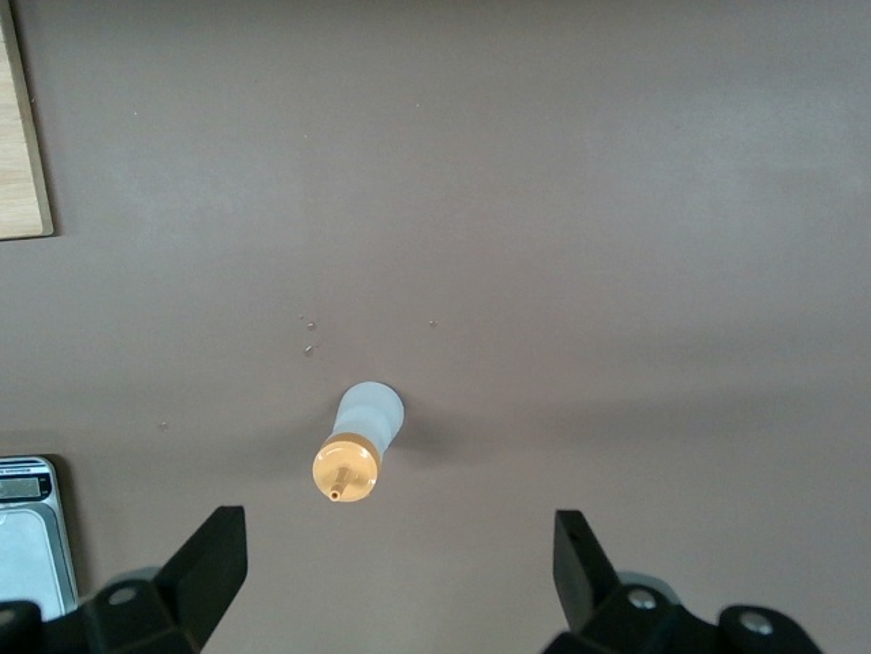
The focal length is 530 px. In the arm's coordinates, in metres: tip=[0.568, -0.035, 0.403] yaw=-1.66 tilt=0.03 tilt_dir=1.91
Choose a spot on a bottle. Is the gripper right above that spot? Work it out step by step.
Bottle: pixel (370, 416)
Going straight down, the gripper lands at: (435, 336)
Gap right in the picture ≈ -0.059 m
Gap up in the picture ≈ -0.063 m
Picture right, in the arm's axes = (cos(yaw), sin(yaw)) = (cos(-1.66), sin(-1.66)) = (-0.089, -0.996)
Picture up, in the arm's axes = (-sin(yaw), cos(yaw)) = (0.996, -0.089)
Move = gap right * picture right + gap up * picture up = -0.059 * (-0.089, -0.996) + (-0.063) * (0.996, -0.089) = (-0.057, 0.064) m
Target = tip + move = (0.568, -0.035) + (-0.057, 0.064) = (0.511, 0.029) m
Length of the move = sqrt((-0.057)^2 + 0.064^2) = 0.086 m
Lined up (within 0.02 m)? 0.086 >= 0.02, so no
